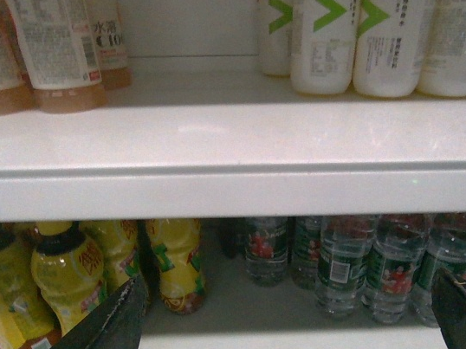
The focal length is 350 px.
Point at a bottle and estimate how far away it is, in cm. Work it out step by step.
Location: (395, 24)
Opposite edges: (357, 41), (425, 48)
Size in pixels = sqrt((425 - 357)^2 + (48 - 41)^2) = 68 px
Real size ≈ 6.4 cm
Distance = focal length * real size / size in pixels = 350 * 6.4 / 68 = 32.9 cm
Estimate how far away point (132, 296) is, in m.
0.089
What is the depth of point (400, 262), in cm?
40.5
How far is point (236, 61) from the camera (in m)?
0.482
